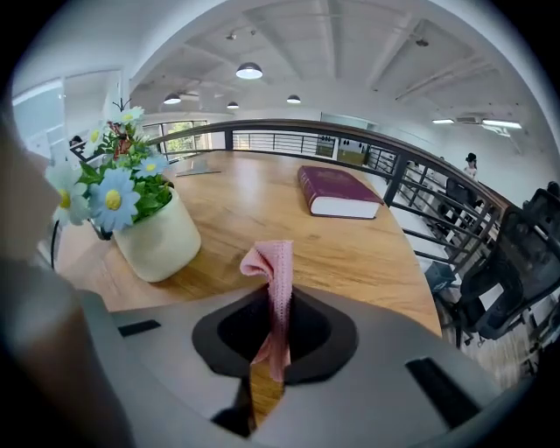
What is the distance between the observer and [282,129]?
77.1 centimetres

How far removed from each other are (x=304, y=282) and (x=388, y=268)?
0.444 ft

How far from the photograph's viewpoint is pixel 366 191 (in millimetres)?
275

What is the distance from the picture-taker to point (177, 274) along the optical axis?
0.134 metres

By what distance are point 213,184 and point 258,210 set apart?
0.648 feet

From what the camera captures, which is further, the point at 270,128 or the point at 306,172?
the point at 270,128

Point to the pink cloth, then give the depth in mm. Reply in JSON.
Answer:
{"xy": [276, 263], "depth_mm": 89}

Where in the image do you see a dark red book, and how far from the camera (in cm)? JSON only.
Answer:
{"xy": [337, 193], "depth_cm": 24.3}

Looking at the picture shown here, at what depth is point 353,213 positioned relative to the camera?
0.253 meters

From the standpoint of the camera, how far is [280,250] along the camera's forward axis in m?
0.092

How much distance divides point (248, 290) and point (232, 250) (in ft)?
0.336

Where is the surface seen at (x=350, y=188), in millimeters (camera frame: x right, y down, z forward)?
(157, -72, 275)

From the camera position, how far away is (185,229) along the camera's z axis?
0.462 feet

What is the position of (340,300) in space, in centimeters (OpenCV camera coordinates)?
(3.7, 5.0, 7.1)

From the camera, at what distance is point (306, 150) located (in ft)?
17.443

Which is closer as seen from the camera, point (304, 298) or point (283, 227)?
point (304, 298)

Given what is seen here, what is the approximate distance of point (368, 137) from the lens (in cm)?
60.4

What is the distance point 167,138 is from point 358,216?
1951 millimetres
